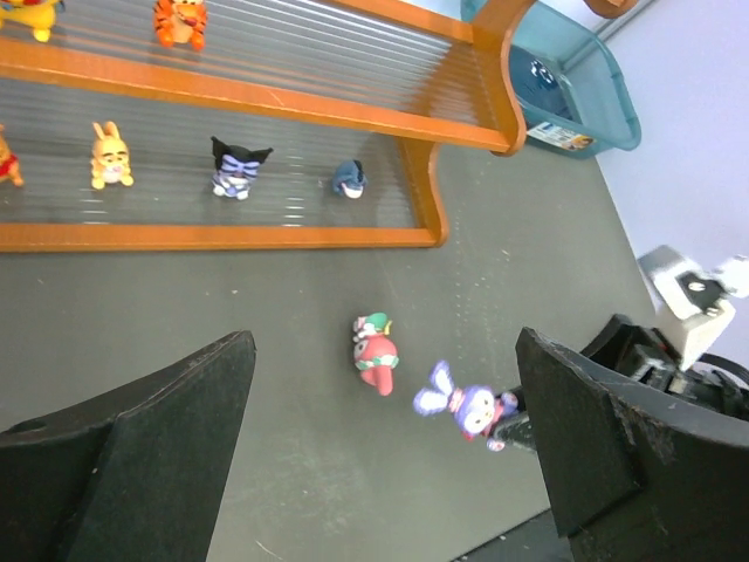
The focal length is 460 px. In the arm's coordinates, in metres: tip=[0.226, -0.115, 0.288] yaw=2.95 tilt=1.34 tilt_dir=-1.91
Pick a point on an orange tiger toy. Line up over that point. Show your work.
Orange tiger toy: at (180, 20)
Spot straight below the gripper: (212, 427)
Offset right in the picture ≈ -0.086 m
Offset up in the picture ≈ 0.207 m
Picture right, in the arm's axes = (cos(yaw), sin(yaw)) = (cos(2.95), sin(2.95)) = (-0.982, 0.190)
Picture up, in the arm's axes = (-sin(yaw), cos(yaw)) = (-0.190, -0.982)
Move = offset right × picture right + offset up × picture up = -0.086 × (-0.982, 0.190) + 0.207 × (-0.190, -0.982) = (0.045, -0.220) m
New position = tip + move = (0.226, -0.115) + (0.045, -0.220) = (0.271, -0.335) m
Distance to move = √(0.045² + (-0.220)²) = 0.225 m
Lined up before moving (within 0.02 m)? 0.225 ≥ 0.02, so no
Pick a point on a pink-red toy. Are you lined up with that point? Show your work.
Pink-red toy: at (376, 354)
Spot straight below the gripper: (212, 427)
Offset right in the picture ≈ 0.128 m
Offset up in the picture ≈ 0.069 m
Picture right, in the arm's axes = (cos(yaw), sin(yaw)) = (cos(2.95), sin(2.95)) = (-0.982, 0.190)
Picture up, in the arm's axes = (-sin(yaw), cos(yaw)) = (-0.190, -0.982)
Move = offset right × picture right + offset up × picture up = 0.128 × (-0.982, 0.190) + 0.069 × (-0.190, -0.982) = (-0.139, -0.043) m
New position = tip + move = (0.226, -0.115) + (-0.139, -0.043) = (0.087, -0.158) m
Distance to move = √((-0.139)² + (-0.043)²) = 0.145 m
Lined up (within 0.02 m)? 0.145 ≥ 0.02, so no
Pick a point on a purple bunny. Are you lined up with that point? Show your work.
Purple bunny: at (474, 406)
Spot straight below the gripper: (212, 427)
Offset right in the picture ≈ 0.151 m
Offset up in the picture ≈ 0.009 m
Picture right, in the arm's axes = (cos(yaw), sin(yaw)) = (cos(2.95), sin(2.95)) = (-0.982, 0.190)
Picture up, in the arm's axes = (-sin(yaw), cos(yaw)) = (-0.190, -0.982)
Move = offset right × picture right + offset up × picture up = 0.151 × (-0.982, 0.190) + 0.009 × (-0.190, -0.982) = (-0.150, 0.020) m
New position = tip + move = (0.226, -0.115) + (-0.150, 0.020) = (0.076, -0.095) m
Distance to move = √((-0.150)² + 0.020²) = 0.151 m
Lined up (within 0.02 m)? 0.151 ≥ 0.02, so no
